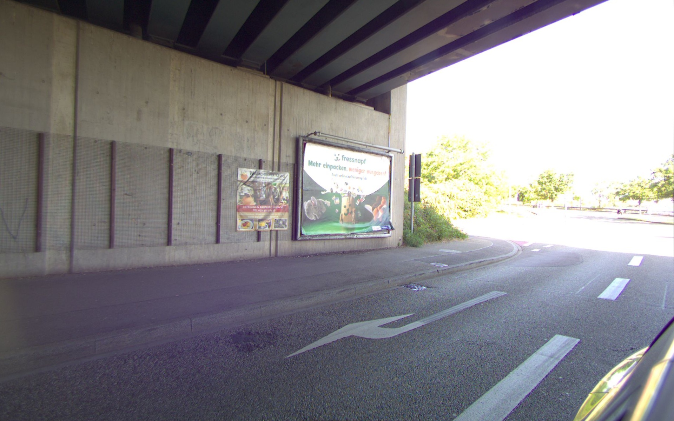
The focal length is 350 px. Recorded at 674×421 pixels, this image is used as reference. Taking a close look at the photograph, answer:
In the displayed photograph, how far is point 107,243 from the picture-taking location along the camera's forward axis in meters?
6.67

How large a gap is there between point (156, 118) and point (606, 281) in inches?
404

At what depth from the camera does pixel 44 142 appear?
6.03m

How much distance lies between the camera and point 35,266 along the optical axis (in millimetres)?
5999

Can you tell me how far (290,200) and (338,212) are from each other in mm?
1621

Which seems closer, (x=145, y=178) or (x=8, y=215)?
(x=8, y=215)

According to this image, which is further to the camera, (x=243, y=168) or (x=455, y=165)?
(x=455, y=165)

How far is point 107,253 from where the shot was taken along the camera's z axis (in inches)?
263

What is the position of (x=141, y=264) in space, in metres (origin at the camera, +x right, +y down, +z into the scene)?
(-3.87, 1.13, 7.08)

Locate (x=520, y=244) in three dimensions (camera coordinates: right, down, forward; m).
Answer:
(8.77, 1.71, 16.30)

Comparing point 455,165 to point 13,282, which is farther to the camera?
point 455,165

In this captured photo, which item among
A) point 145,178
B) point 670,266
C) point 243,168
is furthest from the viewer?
point 670,266

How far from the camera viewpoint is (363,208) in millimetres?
10979

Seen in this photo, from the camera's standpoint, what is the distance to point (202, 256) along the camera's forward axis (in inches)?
309

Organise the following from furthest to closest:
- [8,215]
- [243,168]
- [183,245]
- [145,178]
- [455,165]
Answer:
[455,165] > [243,168] > [183,245] > [145,178] > [8,215]

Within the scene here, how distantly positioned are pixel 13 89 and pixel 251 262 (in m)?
5.17

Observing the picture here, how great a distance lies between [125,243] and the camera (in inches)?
271

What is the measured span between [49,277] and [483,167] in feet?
203

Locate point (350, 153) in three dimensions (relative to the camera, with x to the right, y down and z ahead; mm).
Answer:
(543, -1545, 10623)

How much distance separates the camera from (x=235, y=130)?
834 centimetres

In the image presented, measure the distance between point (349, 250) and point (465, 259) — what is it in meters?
3.34

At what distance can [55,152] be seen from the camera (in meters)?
6.20

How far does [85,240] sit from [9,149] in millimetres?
1828
